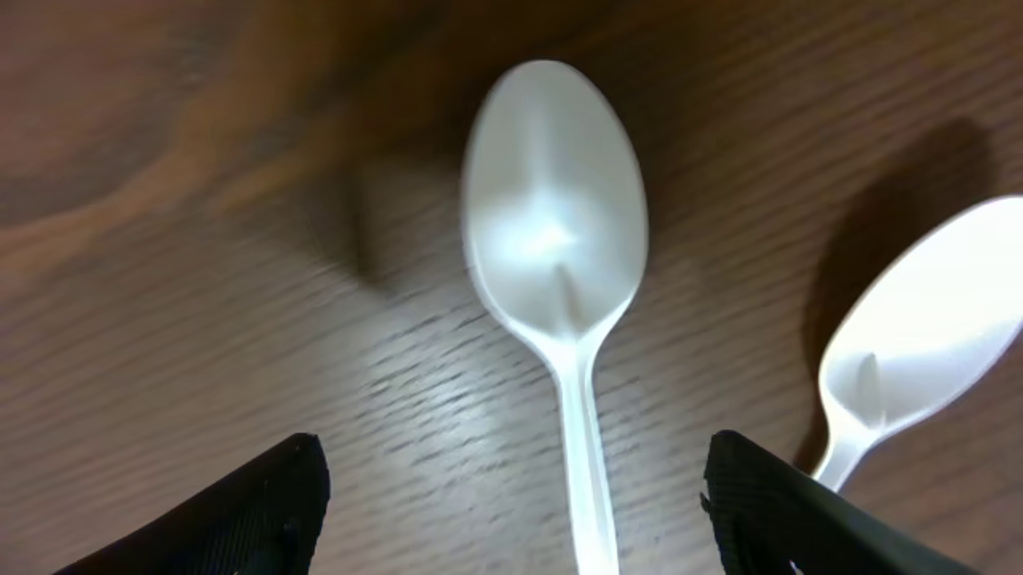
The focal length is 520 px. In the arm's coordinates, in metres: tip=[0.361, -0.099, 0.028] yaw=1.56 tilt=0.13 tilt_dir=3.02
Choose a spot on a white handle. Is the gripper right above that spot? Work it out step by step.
White handle: at (595, 542)
Going straight down, the gripper lands at: (504, 377)
Gap right in the picture ≈ 0.027 m
Gap up in the picture ≈ -0.054 m
Picture right, in the arm's axes = (cos(yaw), sin(yaw)) = (cos(1.56), sin(1.56)) = (0.011, 1.000)
Picture up, in the arm's axes = (-sin(yaw), cos(yaw)) = (-1.000, 0.011)
Move = gap right × picture right + gap up × picture up = 0.027 × (0.011, 1.000) + (-0.054) × (-1.000, 0.011) = (0.054, 0.026) m
Goal = tip + move = (0.361, -0.099) + (0.054, 0.026) = (0.415, -0.073) m
Length of the move = √(0.054² + 0.026²) = 0.060 m
Lined up (within 0.02 m)? 0.060 ≥ 0.02, so no
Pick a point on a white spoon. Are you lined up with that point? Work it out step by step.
White spoon: at (929, 328)
Going straight down, the gripper lands at: (504, 377)
Gap right in the picture ≈ 0.100 m
Gap up in the picture ≈ 0.016 m
Picture right, in the arm's axes = (cos(yaw), sin(yaw)) = (cos(1.56), sin(1.56)) = (0.011, 1.000)
Picture up, in the arm's axes = (-sin(yaw), cos(yaw)) = (-1.000, 0.011)
Move = gap right × picture right + gap up × picture up = 0.100 × (0.011, 1.000) + 0.016 × (-1.000, 0.011) = (-0.015, 0.100) m
Goal = tip + move = (0.361, -0.099) + (-0.015, 0.100) = (0.346, 0.001) m
Length of the move = √((-0.015)² + 0.100²) = 0.101 m
Lined up (within 0.02 m)? 0.101 ≥ 0.02, so no
